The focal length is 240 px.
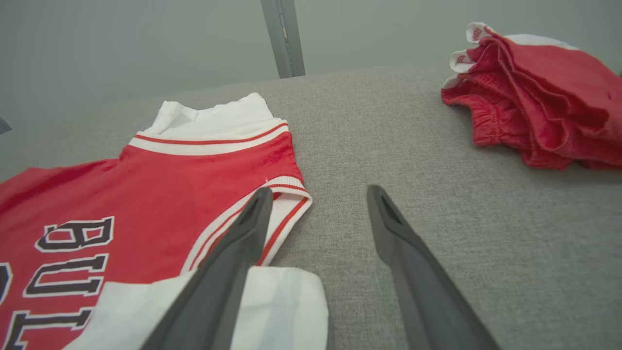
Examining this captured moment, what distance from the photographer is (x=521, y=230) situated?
13.9 centimetres

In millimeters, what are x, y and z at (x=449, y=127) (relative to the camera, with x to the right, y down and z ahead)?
(122, -42, 211)

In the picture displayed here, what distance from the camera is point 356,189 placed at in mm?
174

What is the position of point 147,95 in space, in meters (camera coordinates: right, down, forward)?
(-0.490, -0.236, 0.703)

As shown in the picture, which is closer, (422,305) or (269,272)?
(422,305)

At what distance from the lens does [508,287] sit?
0.121 m

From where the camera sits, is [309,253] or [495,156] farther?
[495,156]

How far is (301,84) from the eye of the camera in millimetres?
331

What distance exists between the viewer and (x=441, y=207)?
0.156m

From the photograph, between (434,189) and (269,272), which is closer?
(269,272)

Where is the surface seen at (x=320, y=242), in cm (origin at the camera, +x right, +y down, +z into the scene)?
(0.5, 4.3, 15.0)

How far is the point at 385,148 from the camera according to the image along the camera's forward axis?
200 mm

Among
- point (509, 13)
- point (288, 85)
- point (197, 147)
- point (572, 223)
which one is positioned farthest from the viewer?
point (509, 13)

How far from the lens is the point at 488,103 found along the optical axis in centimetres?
18.6

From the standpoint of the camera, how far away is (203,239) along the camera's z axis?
14.5cm

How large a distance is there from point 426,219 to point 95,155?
341 millimetres

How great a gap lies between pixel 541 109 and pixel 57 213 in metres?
0.368

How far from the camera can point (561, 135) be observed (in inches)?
5.55

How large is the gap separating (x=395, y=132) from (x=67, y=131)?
17.84 inches

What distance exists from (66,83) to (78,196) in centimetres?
76.7

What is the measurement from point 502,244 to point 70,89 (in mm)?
1045

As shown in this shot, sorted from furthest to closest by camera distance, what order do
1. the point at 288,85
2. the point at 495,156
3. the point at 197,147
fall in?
1. the point at 288,85
2. the point at 197,147
3. the point at 495,156

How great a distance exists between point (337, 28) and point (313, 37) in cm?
6.4
